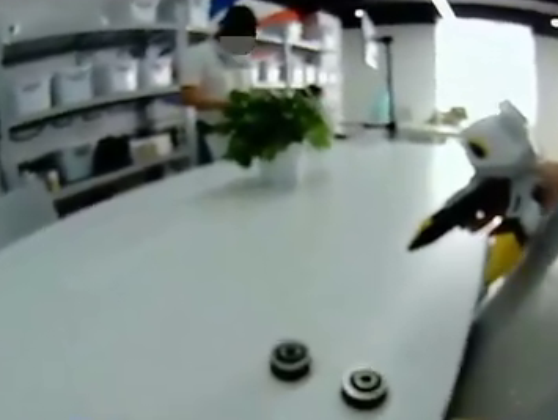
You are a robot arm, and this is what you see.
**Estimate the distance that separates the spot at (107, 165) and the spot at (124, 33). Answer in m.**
1.03

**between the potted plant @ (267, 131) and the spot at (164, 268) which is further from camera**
potted plant @ (267, 131)

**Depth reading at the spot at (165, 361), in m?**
0.33

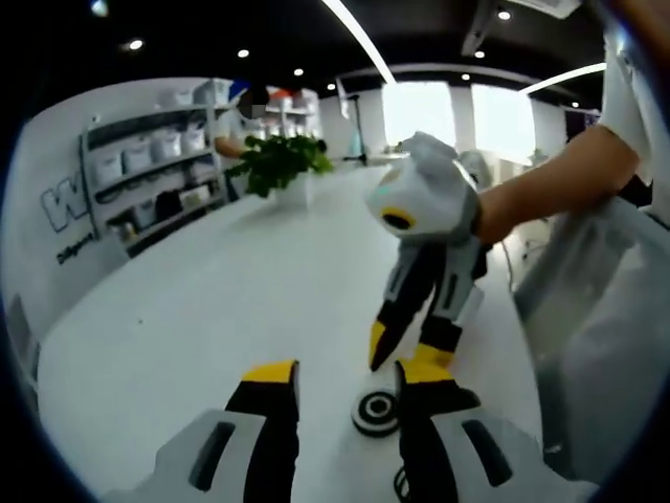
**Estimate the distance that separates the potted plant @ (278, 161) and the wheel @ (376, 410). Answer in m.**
0.72

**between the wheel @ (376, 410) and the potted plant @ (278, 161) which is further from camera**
potted plant

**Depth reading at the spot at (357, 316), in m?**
0.27

